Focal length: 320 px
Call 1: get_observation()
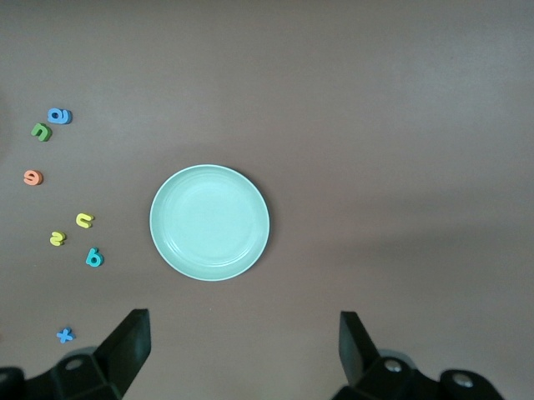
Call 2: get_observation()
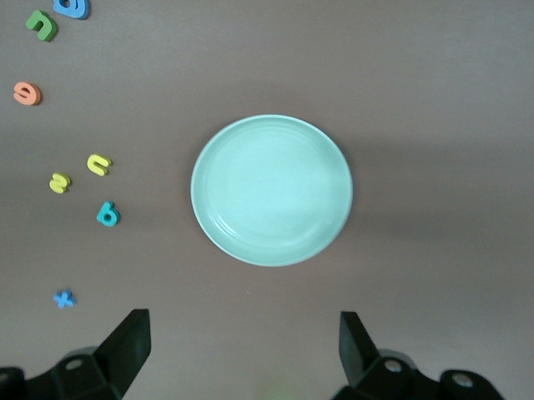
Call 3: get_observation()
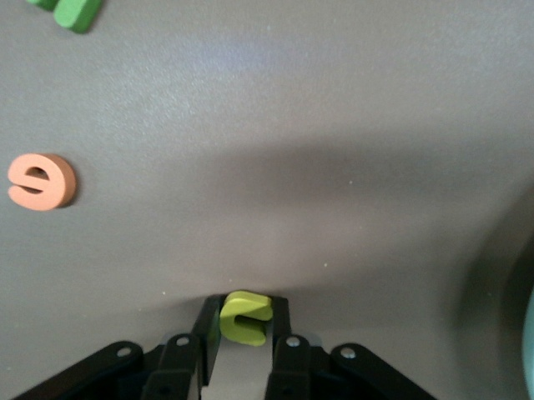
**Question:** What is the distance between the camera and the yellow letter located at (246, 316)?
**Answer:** About 6.3 inches.

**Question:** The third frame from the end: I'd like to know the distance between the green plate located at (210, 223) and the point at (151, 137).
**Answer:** Somewhere around 6.8 inches.

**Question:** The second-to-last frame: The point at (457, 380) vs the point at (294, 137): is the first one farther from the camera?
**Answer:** No.

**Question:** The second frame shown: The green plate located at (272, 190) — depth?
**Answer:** Its depth is about 16.6 inches.

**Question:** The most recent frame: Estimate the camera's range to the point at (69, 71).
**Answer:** About 5.5 inches from the camera.

